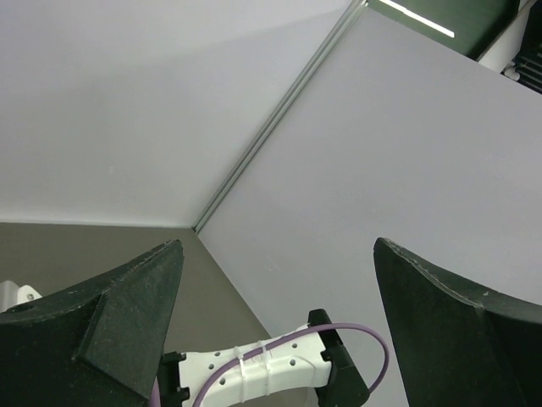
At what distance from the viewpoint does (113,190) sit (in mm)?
903

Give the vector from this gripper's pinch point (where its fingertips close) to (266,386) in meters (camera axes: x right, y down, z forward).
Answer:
(-0.012, 0.197, 0.242)

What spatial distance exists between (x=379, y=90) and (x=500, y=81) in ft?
0.95

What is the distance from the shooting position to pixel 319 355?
401 millimetres

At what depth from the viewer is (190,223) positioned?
123.6 centimetres

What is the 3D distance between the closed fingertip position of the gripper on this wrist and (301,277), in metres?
0.91

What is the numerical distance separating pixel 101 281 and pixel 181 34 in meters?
0.78

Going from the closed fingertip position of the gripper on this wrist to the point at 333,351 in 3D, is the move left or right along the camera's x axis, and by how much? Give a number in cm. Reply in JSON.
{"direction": "right", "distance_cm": 7.1}

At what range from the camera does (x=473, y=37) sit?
2208 mm

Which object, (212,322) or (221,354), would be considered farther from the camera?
(212,322)

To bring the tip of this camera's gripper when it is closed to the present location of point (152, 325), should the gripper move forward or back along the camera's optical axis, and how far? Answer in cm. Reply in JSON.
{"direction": "back", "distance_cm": 3.5}

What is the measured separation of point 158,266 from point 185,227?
3.661ft

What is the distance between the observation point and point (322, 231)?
39.49 inches

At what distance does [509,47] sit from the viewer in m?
2.39

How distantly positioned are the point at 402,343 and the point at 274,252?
98.2 cm

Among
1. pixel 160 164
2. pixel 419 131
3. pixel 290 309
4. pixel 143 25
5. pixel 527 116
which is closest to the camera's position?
pixel 143 25

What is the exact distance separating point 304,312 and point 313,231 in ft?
0.81

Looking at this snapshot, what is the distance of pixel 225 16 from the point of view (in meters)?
0.78

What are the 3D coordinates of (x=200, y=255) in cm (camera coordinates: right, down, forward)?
(-25.4, 17.4, 112.0)

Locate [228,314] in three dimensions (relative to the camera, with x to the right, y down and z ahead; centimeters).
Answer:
(-13.8, 32.1, 96.6)

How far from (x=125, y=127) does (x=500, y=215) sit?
91.5 centimetres

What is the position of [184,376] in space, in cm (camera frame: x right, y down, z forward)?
(-10.4, 19.6, 37.3)

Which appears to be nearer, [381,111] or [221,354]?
[221,354]

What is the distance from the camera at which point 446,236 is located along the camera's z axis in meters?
0.82

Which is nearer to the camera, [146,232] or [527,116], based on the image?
[527,116]

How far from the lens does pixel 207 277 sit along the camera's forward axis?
1045 mm

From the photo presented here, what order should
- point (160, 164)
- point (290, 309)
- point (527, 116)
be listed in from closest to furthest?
point (527, 116) → point (160, 164) → point (290, 309)
